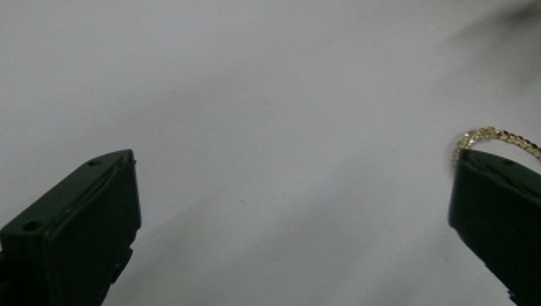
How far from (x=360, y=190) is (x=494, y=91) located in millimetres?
89

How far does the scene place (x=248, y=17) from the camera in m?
0.180

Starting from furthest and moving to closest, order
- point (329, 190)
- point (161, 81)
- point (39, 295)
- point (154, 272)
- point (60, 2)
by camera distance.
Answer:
point (60, 2)
point (161, 81)
point (329, 190)
point (154, 272)
point (39, 295)

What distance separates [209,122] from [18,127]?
0.248 ft

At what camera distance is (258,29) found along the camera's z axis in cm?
17.6

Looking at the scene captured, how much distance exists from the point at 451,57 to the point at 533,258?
0.132 meters

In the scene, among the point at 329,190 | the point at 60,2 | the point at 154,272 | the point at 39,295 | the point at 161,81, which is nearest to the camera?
the point at 39,295

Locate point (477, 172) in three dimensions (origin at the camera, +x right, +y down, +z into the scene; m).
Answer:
(0.044, 0.004, 0.076)

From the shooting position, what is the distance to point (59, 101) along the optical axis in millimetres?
143

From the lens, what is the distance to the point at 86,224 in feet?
0.217

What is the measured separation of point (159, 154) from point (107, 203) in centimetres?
6.2

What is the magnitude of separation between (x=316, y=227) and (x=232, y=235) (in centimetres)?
2.9

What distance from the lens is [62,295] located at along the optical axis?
0.195 feet

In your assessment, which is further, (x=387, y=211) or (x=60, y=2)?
(x=60, y=2)

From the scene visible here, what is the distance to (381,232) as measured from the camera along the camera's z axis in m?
0.125

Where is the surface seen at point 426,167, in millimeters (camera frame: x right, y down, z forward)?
(61, 6, 141)

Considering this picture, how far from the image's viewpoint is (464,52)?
179mm

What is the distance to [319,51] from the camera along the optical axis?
171mm

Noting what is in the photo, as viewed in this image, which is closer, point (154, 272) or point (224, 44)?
point (154, 272)

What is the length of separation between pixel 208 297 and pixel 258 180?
1.72 inches

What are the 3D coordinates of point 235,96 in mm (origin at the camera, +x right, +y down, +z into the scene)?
(-15, -25, 152)

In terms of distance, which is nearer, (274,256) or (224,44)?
(274,256)

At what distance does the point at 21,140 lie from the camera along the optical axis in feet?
0.433
